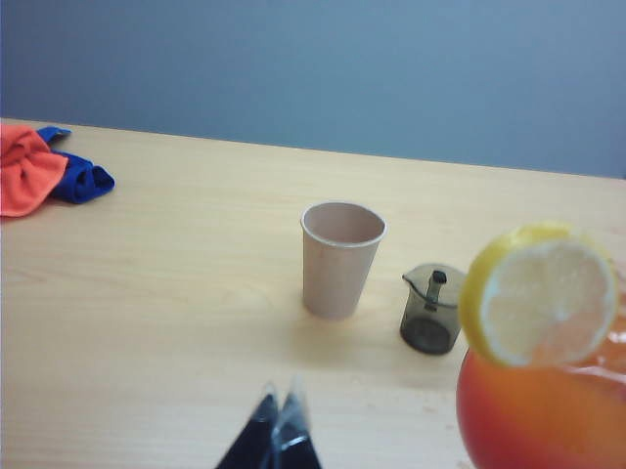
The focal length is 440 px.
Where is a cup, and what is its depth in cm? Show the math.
Position in the image: (344, 232)
Edges: (343, 201), (343, 318)
Apparent size = 318 - 201 = 117 px
Physical size ≈ 10.8 cm
Depth = focal length × physical size / apparent size = 440 × 10.8 / 117 = 40.6 cm
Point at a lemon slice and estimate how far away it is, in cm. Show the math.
Position in the image: (538, 300)
Edges: (538, 224), (538, 364)
Apparent size = 364 - 224 = 140 px
Physical size ≈ 4.5 cm
Depth = focal length × physical size / apparent size = 440 × 4.5 / 140 = 14.1 cm
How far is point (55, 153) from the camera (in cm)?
55.1
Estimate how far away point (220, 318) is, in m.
0.398
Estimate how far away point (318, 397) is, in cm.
34.1
